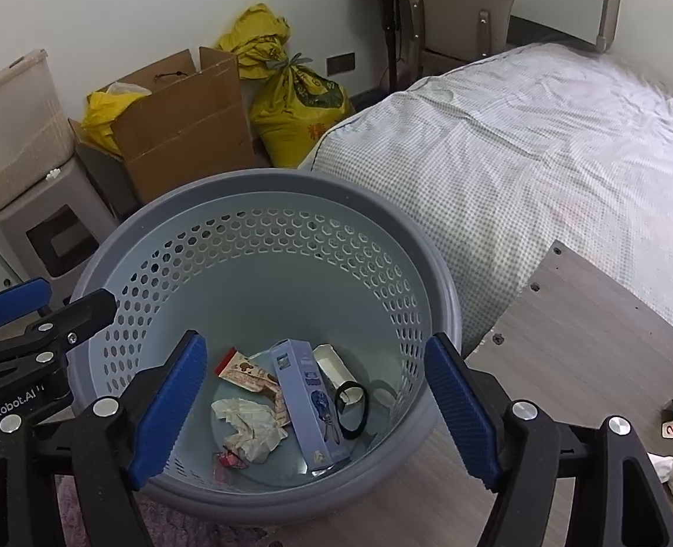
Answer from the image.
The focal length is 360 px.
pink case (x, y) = No pink case visible.
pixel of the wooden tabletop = (578, 349)
